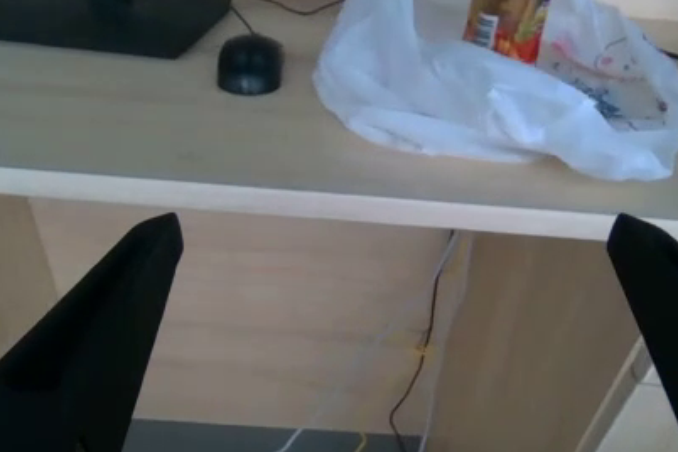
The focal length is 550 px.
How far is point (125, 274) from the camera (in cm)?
10.3
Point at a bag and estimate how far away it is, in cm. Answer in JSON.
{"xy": [420, 90], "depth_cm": 35.7}
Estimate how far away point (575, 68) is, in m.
0.50
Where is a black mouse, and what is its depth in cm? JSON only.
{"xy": [252, 54], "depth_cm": 42.7}
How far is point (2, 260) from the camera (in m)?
0.82
